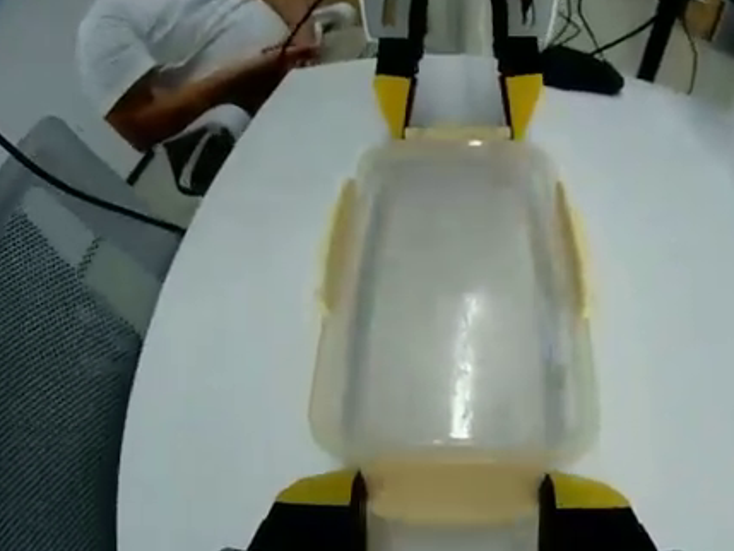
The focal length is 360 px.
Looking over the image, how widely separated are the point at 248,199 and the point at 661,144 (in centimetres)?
35.2

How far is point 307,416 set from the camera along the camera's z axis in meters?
0.17

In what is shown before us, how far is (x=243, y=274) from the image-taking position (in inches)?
9.07

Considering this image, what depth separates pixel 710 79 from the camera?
1268 millimetres

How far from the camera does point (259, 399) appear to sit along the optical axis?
0.598 feet

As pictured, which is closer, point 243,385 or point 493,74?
point 243,385

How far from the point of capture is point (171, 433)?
183 millimetres

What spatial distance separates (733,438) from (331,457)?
0.724ft

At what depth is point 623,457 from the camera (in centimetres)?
12.3

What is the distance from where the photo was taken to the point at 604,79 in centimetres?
26.8

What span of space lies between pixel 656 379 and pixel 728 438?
0.06 meters

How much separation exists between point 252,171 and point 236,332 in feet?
0.48

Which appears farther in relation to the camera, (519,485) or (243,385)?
(243,385)

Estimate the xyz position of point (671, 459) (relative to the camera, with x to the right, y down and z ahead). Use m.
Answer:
(0.145, 0.089, 0.113)

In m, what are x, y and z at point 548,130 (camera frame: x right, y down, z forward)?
(0.139, -0.122, 0.251)

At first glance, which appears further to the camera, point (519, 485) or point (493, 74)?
point (493, 74)

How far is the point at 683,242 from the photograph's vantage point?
0.17 meters
